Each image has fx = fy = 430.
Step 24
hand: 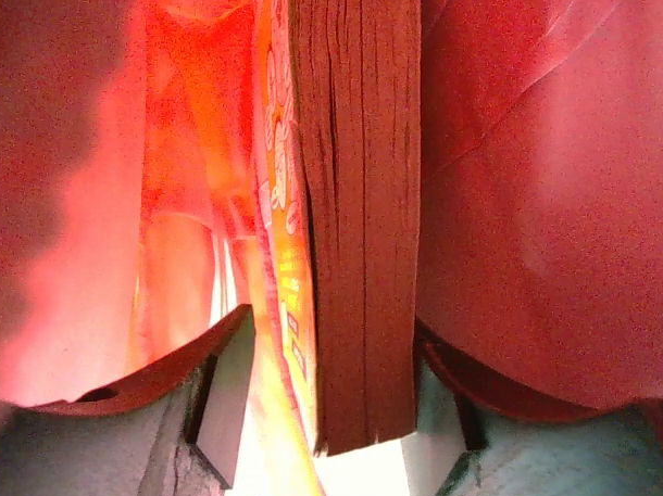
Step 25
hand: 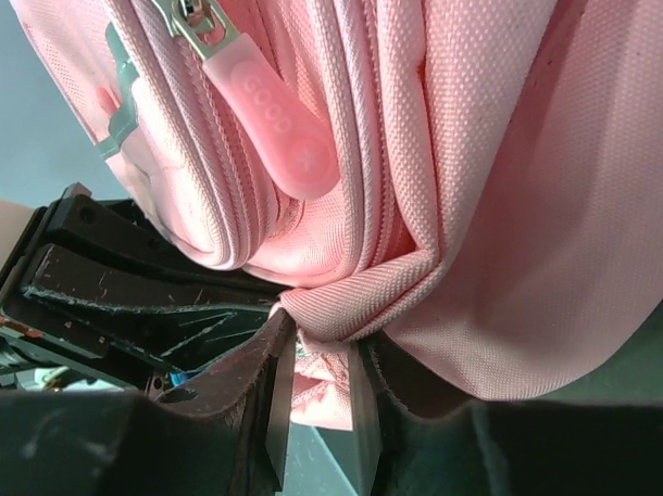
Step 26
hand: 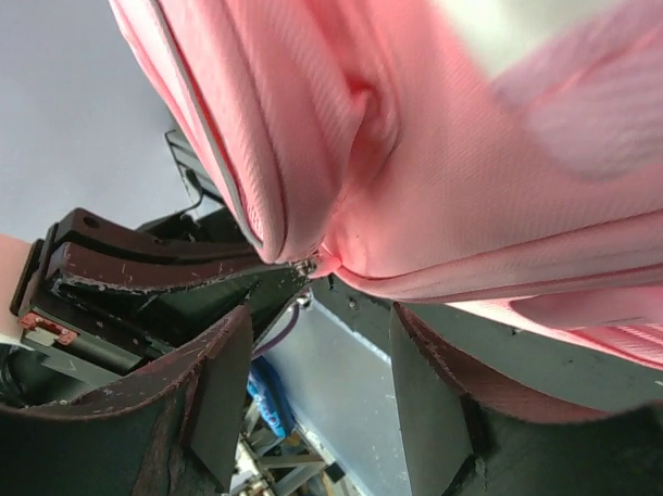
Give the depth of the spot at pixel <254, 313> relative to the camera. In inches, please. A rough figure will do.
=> 9 in
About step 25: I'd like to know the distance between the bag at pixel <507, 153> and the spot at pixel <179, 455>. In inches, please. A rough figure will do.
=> 4 in
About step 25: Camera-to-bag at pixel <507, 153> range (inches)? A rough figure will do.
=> 4 in
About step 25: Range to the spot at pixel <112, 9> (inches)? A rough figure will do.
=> 3 in
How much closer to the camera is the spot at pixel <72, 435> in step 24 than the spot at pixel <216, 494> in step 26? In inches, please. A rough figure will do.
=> 2 in
